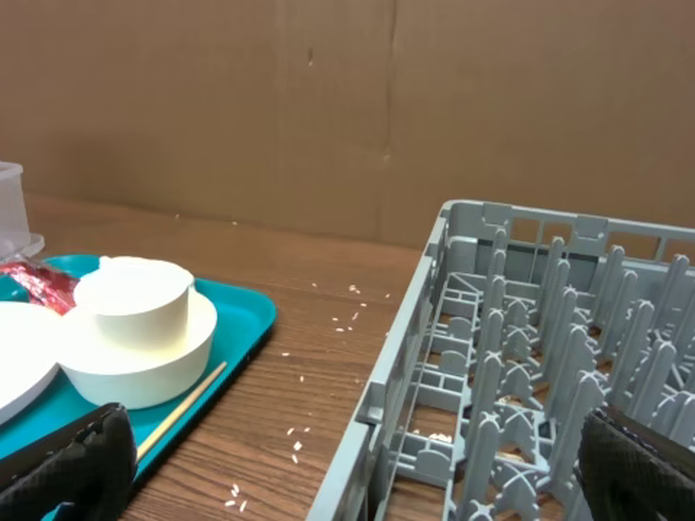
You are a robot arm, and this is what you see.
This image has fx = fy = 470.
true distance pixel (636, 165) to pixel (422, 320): 36 cm
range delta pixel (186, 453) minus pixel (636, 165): -20 cm
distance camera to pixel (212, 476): 30 cm
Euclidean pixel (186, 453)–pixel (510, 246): 37 cm
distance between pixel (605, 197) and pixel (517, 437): 36 cm
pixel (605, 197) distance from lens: 54 cm
